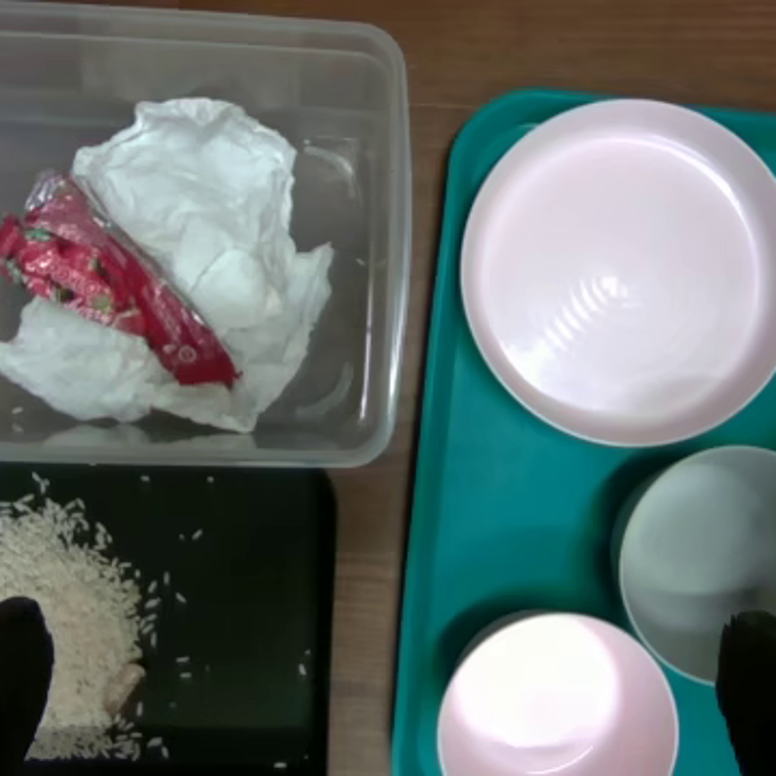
The red wrapper at x=63, y=251, left of the hand or right of it?
Answer:
left
The black tray at x=240, y=721, left of the hand or right of it?
Answer:
left
Would moving the gripper 200 mm in its pointing direction leave it still before the red wrapper at x=63, y=251? Write 1 for yes and 0 for no.
Answer:
1
What is the up/down distance the TCP must travel in the tool frame to align with the black tray at x=240, y=721 (mm)? Roughly is fine.
Answer:
down by 259 mm
